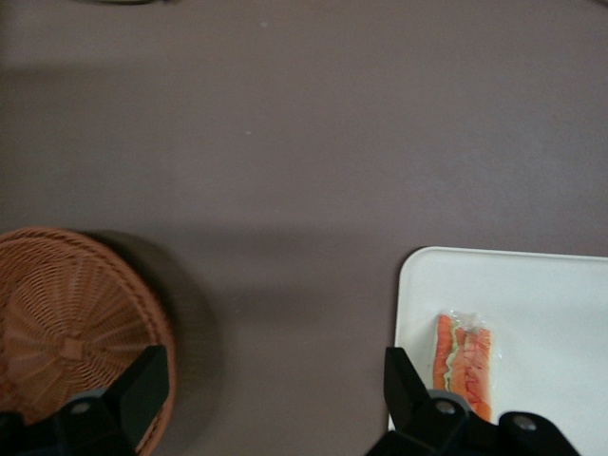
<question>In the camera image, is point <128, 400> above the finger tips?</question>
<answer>no</answer>
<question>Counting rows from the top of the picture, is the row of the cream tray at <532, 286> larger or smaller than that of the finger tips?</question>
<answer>smaller</answer>
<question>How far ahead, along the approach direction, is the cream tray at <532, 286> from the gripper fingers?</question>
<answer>0.193 m</answer>
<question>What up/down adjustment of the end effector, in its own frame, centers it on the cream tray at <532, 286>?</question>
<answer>down: 0.033 m</answer>
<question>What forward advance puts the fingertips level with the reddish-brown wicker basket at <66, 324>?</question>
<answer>0.252 m</answer>
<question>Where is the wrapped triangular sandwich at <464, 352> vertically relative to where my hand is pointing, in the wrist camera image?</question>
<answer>down: 0.084 m</answer>
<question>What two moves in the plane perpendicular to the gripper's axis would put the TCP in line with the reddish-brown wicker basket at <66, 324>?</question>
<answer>left: 0.266 m, down: 0.097 m</answer>
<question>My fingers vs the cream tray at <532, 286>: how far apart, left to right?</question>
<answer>right: 0.236 m</answer>
